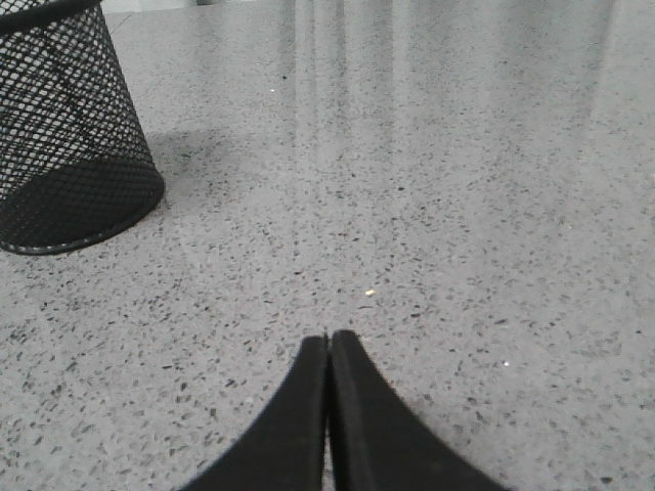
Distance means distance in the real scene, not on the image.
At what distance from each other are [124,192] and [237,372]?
0.116 m

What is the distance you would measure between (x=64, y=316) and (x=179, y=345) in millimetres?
51

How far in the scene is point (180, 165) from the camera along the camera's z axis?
0.924 feet

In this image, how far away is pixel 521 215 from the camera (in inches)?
8.59

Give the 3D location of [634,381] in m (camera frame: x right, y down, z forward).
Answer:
(0.090, 0.043, 0.150)

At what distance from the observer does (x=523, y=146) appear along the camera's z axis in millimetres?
265

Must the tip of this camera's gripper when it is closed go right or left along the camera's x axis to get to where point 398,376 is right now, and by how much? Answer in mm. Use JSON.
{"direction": "right", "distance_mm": 20}

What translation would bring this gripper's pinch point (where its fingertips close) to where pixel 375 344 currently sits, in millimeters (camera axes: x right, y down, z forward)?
(14, 5, 51)

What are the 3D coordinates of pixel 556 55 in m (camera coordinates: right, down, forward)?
(0.162, -0.129, 0.365)

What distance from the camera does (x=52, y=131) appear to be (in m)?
0.208

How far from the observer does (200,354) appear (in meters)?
0.172

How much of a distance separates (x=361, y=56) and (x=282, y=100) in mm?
95

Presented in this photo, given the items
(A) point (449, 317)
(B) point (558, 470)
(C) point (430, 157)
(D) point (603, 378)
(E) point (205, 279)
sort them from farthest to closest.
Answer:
(C) point (430, 157) > (E) point (205, 279) > (A) point (449, 317) > (D) point (603, 378) > (B) point (558, 470)

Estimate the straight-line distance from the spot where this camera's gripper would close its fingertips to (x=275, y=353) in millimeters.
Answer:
56

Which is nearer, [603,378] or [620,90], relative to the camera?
[603,378]

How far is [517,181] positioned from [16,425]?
220mm

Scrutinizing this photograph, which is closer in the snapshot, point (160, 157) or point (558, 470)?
point (558, 470)

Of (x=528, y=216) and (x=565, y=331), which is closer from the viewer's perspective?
(x=565, y=331)

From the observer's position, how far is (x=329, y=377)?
93 millimetres

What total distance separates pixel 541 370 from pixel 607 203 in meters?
0.102

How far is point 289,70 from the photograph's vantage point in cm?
39.1

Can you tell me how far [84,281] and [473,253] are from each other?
15.9 cm

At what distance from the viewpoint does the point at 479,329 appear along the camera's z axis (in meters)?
0.170

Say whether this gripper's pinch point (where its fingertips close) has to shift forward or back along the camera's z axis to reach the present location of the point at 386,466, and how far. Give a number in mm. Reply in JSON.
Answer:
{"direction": "back", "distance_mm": 52}

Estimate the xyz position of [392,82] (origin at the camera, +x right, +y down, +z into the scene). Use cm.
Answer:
(4.3, -10.7, 35.2)

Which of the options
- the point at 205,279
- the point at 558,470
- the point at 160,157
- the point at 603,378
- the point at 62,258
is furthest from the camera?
the point at 160,157

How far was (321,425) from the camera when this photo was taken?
7.8 centimetres
